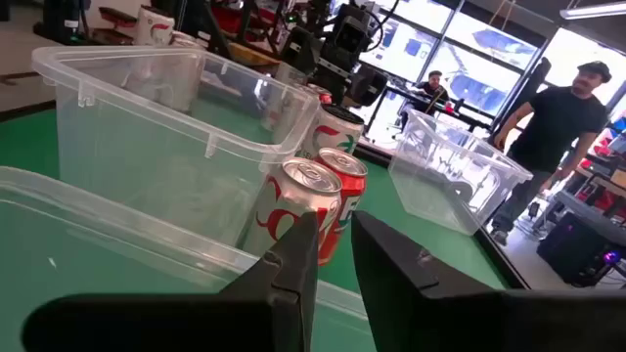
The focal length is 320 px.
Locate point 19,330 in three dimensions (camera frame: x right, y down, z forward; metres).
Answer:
(-0.191, 0.102, 0.207)

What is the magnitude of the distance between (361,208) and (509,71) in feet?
12.38

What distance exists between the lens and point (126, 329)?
36 millimetres

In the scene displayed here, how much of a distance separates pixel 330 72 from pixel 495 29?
371.2cm

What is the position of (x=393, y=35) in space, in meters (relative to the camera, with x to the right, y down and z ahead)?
(0.942, -1.611, 3.651)

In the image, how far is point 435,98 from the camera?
320.0 cm

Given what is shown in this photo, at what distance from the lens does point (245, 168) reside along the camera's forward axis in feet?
0.78

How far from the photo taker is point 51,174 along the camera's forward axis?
0.34 metres

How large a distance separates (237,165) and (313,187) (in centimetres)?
6.1

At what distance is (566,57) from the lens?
3235mm

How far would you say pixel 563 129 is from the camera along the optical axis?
2.07 meters

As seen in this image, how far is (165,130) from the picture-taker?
0.23m

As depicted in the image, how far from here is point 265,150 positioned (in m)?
0.22

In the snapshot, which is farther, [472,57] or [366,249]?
[472,57]

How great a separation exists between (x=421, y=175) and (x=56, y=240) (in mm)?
508

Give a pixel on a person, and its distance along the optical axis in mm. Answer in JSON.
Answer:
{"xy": [553, 137], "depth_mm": 2105}

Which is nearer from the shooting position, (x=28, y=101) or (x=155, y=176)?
(x=155, y=176)

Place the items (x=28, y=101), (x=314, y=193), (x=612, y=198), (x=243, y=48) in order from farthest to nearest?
(x=612, y=198) > (x=243, y=48) > (x=28, y=101) > (x=314, y=193)
